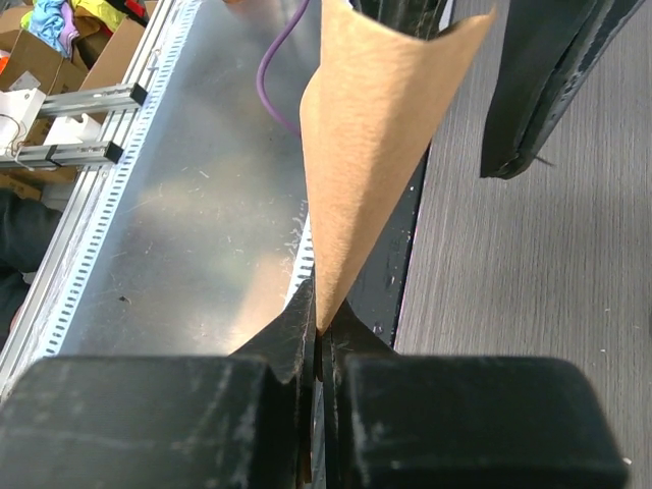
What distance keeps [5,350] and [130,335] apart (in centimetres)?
25.1

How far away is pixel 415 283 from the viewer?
0.402 metres

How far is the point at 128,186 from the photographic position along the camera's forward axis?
62.4 centimetres

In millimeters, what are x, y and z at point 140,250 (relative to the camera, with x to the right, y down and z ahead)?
(-267, 9, 565)

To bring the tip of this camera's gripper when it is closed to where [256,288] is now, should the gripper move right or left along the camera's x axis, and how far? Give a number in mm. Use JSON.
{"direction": "left", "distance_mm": 81}

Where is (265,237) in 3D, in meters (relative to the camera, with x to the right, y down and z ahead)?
(-0.076, -0.008, 0.490)

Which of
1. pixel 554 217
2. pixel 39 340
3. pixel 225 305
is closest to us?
pixel 554 217

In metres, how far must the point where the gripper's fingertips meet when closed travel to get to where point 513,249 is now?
0.291

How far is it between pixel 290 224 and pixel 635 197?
0.345 meters

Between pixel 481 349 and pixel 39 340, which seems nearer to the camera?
pixel 481 349

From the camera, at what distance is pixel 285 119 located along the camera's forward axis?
546 millimetres

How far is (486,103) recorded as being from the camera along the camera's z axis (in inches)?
17.41

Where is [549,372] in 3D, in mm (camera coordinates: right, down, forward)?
(19, 11, 34)

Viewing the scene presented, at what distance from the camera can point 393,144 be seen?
75mm

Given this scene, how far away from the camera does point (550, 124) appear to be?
0.113m

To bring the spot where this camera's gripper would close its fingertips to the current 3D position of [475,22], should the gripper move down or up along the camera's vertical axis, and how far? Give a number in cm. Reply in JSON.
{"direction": "up", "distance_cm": 5.4}

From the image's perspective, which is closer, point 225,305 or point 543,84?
point 543,84

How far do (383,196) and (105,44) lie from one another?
2782 millimetres

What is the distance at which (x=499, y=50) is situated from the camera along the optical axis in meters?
0.458

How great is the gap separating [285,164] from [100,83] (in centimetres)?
76.7

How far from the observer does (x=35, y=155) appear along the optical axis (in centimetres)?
71.3

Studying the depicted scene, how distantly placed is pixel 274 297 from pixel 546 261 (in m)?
0.281

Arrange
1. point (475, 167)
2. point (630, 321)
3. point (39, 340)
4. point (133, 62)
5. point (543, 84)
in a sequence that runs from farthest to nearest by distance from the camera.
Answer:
1. point (133, 62)
2. point (39, 340)
3. point (475, 167)
4. point (630, 321)
5. point (543, 84)

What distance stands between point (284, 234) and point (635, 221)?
0.349 m

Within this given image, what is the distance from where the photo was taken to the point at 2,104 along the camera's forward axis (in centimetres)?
73.5

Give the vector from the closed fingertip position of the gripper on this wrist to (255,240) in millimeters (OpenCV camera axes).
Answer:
(-87, -22, 345)

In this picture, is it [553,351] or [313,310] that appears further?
[553,351]
